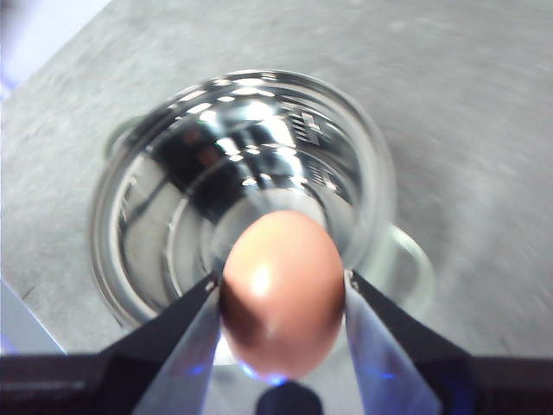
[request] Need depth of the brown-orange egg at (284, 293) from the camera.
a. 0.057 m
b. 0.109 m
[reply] b.
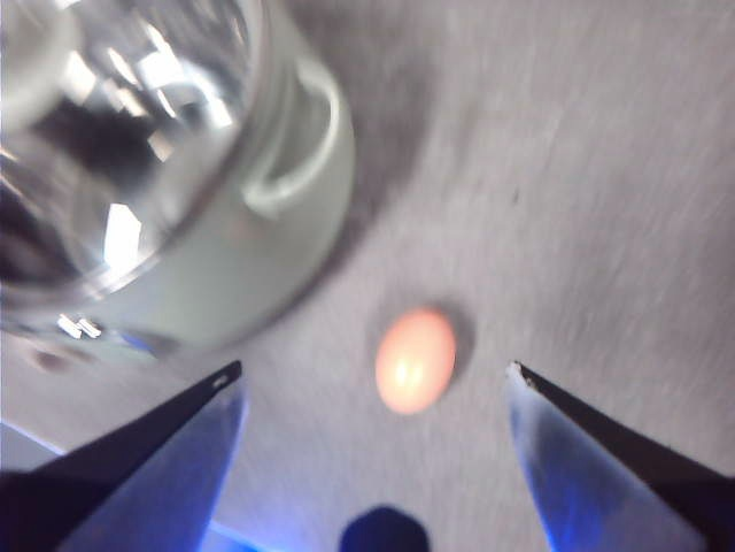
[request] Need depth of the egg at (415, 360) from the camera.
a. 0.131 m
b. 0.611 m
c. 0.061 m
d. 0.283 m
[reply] d.
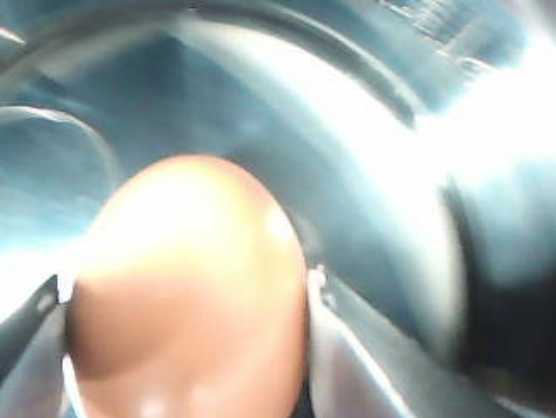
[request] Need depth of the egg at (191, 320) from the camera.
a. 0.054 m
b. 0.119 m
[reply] b.
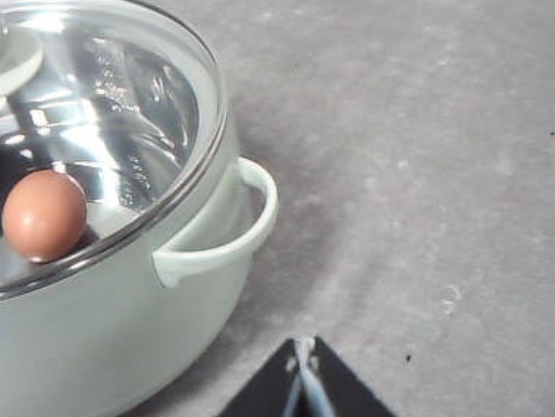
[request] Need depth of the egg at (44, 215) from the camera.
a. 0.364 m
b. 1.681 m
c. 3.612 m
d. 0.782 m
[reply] a.
